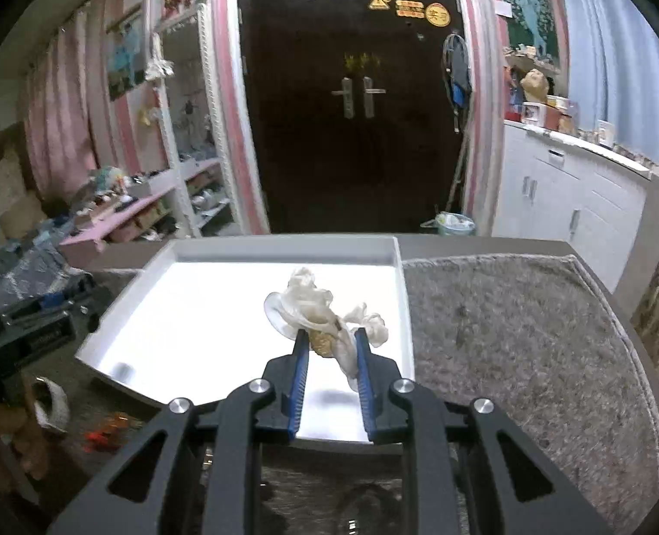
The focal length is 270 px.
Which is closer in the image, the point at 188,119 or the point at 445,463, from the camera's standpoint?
the point at 445,463

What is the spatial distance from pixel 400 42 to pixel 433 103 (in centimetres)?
45.4

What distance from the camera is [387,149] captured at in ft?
5.142

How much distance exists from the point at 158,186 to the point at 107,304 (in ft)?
4.397

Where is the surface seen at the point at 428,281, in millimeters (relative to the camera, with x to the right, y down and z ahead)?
(116, 17, 298)

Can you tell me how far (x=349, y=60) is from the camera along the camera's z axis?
1.262 m

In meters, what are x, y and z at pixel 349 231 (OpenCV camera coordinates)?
(0.148, -0.263, 1.948)

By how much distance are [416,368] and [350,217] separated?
1.731 metres

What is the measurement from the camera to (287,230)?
200.5cm

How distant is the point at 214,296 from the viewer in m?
0.302

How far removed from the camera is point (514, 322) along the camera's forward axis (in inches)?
9.02

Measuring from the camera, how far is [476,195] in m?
1.500

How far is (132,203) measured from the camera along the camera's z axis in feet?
3.943

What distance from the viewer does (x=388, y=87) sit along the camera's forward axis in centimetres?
133.6

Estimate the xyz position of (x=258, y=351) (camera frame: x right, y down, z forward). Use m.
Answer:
(-0.066, 0.078, 0.232)

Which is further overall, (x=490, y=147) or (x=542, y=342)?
(x=490, y=147)

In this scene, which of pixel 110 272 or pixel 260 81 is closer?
pixel 110 272

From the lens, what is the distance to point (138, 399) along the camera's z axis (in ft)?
0.547

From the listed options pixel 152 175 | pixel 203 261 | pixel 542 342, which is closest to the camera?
pixel 542 342

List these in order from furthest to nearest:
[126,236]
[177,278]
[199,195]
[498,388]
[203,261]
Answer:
[199,195] > [126,236] > [203,261] > [177,278] > [498,388]

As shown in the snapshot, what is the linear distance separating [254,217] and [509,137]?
1.685 meters

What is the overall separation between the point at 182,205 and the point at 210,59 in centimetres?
95.2

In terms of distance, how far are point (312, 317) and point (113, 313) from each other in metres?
0.282
